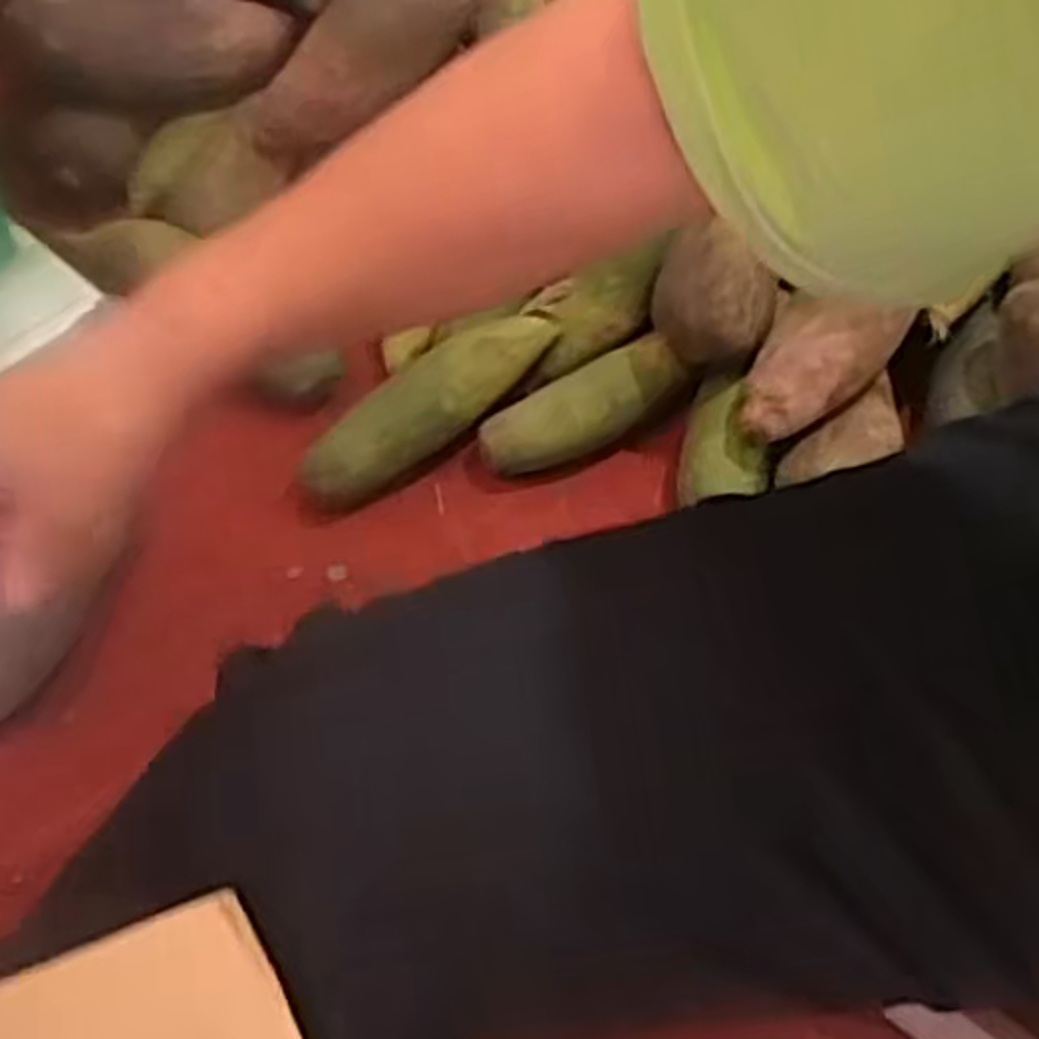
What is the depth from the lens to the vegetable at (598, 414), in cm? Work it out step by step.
Opposite edges: (484, 465), (682, 362)
Real size across the line of sight ≈ 14.4 cm
Apparent size = sqrt((682 - 484)^2 + (465 - 362)^2) = 223 px
Focal length ≈ 1230 px
Depth = focal length * real size / apparent size = 1230 * 14.4 / 223 = 79.4 cm
